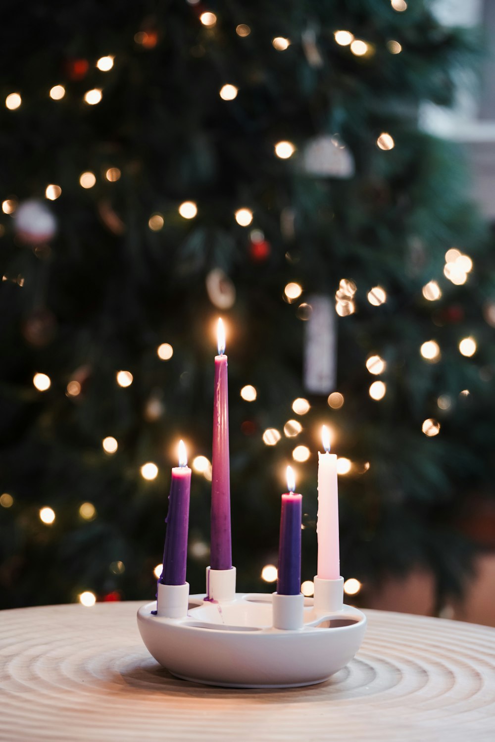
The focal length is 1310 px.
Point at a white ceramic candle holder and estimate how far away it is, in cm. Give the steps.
Location: (253, 640)
Opposite edges: (144, 640), (360, 642)
Size in the image = √((360 - 144)² + (642 - 640)²) = 216 px
Real size ≈ 21.1 cm
Distance = focal length · real size / size in the image = 1310 · 21.1 / 216 = 128.0 cm
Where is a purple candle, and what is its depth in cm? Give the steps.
Location: (221, 464)
Opposite edges: (221, 321), (221, 568)
Size in the image = 568 - 321 = 247 px
Real size ≈ 26.4 cm
Distance = focal length · real size / size in the image = 1310 · 26.4 / 247 = 140.0 cm
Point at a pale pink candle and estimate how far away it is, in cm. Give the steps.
Location: (326, 513)
Opposite edges: (325, 425), (328, 578)
Size in the image = √((328 - 325)² + (578 - 425)²) = 153 px
Real size ≈ 16.1 cm
Distance = focal length · real size / size in the image = 1310 · 16.1 / 153 = 137.8 cm
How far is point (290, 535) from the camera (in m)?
1.271
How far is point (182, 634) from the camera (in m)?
1.276
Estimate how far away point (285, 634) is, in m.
1.258
